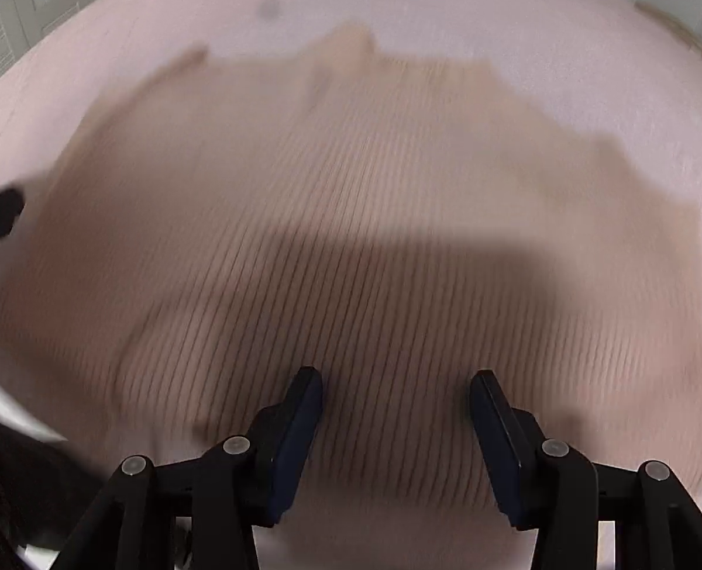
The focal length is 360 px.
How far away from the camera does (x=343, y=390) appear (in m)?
0.13

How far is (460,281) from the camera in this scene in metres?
0.15

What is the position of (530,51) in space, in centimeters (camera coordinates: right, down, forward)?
(16.9, -23.5, 27.0)

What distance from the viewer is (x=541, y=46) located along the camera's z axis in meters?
0.28

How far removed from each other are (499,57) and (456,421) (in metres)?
0.28

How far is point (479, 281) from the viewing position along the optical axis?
15.3cm

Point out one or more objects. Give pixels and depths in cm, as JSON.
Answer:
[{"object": "sweater", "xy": [360, 240], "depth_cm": 15.9}]

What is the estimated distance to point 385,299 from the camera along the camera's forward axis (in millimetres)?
152

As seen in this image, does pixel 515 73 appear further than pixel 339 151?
Yes

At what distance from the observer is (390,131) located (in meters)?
0.19

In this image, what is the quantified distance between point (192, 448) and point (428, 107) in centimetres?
22.3

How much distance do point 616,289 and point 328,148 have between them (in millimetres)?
171

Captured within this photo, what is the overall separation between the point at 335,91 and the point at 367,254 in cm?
12.5

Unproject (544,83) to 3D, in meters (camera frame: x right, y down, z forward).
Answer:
(0.151, -0.165, 0.228)

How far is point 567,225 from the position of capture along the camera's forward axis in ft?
0.55

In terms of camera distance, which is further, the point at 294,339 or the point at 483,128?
the point at 483,128

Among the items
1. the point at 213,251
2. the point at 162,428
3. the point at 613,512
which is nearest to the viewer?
the point at 613,512

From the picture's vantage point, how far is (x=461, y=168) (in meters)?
0.18
